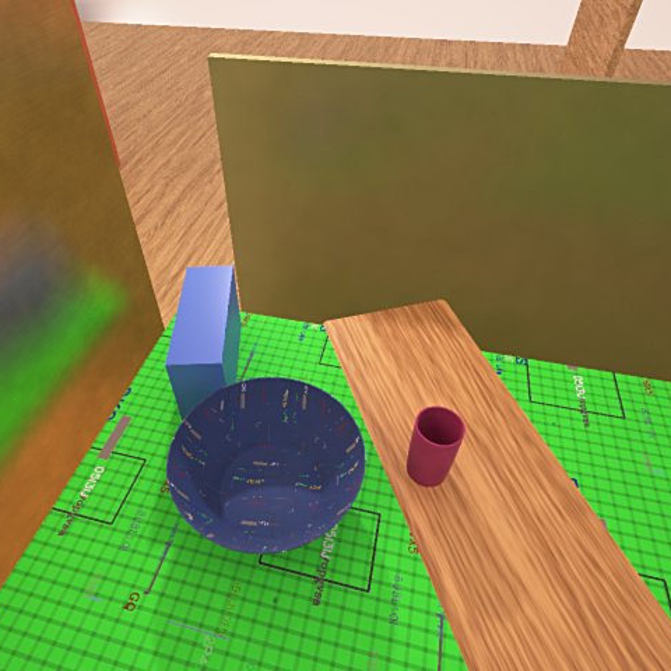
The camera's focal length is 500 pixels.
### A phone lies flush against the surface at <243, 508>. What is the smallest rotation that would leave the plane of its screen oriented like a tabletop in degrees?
0 deg

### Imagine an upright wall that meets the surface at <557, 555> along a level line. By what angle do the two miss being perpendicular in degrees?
0 deg

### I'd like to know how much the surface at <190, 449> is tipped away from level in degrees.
62 deg

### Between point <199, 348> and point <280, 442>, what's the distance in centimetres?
16.8 centimeters

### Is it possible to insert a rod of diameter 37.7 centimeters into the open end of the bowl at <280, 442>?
no

